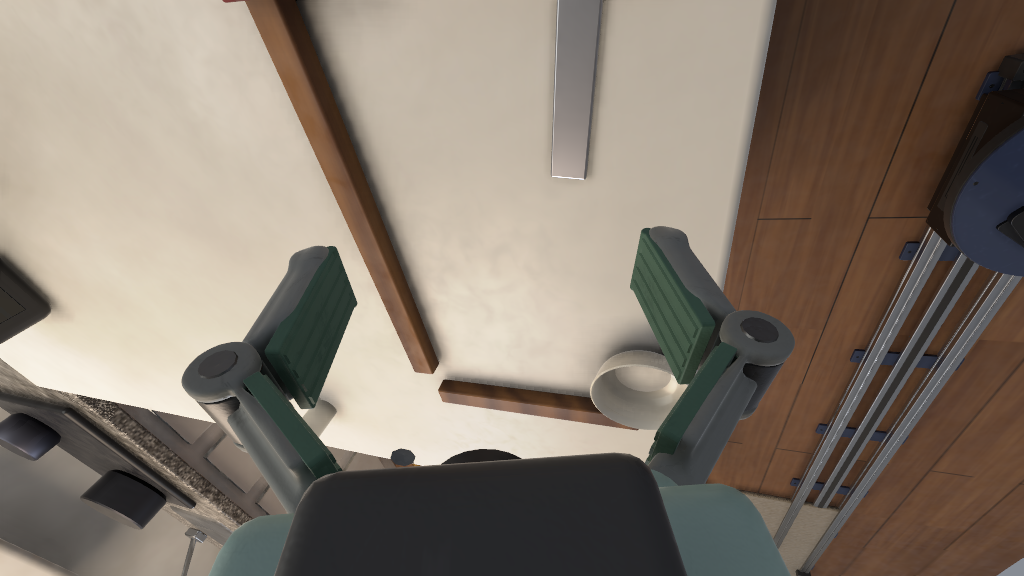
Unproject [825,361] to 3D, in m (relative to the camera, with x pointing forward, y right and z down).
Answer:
(1.505, 1.172, 0.275)

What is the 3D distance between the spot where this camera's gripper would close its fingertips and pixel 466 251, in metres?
0.290

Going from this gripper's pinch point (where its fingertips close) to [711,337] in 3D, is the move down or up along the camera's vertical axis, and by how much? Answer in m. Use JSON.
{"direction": "down", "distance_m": 0.020}

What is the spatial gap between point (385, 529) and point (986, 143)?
4.537 feet

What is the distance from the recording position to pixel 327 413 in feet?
2.360

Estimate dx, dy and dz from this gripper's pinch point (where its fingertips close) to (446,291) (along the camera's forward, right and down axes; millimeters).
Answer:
(331, -69, 12)

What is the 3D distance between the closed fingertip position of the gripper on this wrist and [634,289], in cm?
4.9

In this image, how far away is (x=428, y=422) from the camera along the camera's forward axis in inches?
26.42

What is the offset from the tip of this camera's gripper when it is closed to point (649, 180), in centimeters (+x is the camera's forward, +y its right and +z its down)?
(18.7, 11.7, -7.9)

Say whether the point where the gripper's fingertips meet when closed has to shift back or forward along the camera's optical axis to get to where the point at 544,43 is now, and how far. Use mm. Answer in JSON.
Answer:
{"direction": "forward", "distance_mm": 149}

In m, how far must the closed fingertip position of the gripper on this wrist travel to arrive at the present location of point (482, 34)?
0.236

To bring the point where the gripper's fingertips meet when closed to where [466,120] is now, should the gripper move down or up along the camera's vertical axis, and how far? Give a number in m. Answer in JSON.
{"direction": "up", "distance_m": 0.132}

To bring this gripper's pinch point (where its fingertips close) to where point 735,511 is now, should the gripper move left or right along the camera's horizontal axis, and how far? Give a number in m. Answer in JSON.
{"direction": "right", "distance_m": 0.035}

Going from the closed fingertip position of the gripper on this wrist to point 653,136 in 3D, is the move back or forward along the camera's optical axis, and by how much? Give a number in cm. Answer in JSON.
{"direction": "forward", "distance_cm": 16.6}

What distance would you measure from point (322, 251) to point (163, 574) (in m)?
3.958

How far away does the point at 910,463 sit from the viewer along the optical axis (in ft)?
5.573

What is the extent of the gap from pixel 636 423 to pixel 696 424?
1.409ft

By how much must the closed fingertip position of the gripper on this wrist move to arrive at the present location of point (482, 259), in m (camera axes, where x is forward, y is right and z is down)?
(0.286, -0.024, -0.022)

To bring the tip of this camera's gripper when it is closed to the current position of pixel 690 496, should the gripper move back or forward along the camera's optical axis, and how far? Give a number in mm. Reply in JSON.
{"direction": "back", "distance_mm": 83}

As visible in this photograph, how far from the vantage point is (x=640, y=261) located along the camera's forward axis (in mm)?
130
